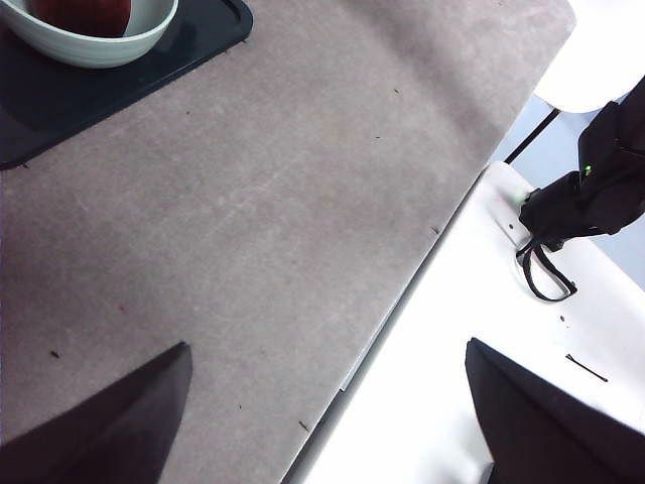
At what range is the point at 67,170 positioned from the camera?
30.3 centimetres

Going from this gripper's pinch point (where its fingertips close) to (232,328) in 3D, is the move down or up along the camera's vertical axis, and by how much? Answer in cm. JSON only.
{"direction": "down", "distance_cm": 2.9}

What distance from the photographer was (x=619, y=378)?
479 mm

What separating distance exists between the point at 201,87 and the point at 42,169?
0.138 metres

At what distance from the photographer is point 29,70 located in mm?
314

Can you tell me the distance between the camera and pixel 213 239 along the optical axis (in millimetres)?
331

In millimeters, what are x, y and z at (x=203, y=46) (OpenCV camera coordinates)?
(-107, -165, 387)

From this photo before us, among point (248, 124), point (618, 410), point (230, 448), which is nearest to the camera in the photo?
point (230, 448)

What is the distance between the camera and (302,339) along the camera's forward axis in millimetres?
334

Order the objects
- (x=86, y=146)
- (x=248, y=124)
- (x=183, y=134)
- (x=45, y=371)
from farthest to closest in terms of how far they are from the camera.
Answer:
1. (x=248, y=124)
2. (x=183, y=134)
3. (x=86, y=146)
4. (x=45, y=371)

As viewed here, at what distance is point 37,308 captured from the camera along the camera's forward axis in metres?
0.267

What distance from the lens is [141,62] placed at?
35.6 centimetres

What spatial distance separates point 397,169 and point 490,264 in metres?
0.131

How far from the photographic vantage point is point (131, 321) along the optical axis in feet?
0.941

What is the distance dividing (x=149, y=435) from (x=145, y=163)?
0.267 m

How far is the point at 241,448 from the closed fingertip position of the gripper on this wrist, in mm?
201

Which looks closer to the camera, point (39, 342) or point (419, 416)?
point (39, 342)

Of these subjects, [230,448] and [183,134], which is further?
[183,134]

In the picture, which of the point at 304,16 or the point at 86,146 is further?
the point at 304,16

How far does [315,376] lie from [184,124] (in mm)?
216

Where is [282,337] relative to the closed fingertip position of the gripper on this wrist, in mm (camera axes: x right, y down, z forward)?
(-35, 38, 205)

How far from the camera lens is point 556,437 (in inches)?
3.14

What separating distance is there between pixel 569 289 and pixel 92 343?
1.491 feet

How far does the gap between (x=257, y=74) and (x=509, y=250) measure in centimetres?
30.3

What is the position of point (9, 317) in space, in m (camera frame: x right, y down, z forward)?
(-0.180, 0.042, 0.259)

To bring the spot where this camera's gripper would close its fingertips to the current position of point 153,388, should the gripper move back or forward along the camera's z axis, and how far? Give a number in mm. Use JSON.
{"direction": "back", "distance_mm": 24}

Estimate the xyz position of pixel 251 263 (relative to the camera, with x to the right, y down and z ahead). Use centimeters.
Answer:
(-5.8, 1.6, 33.8)
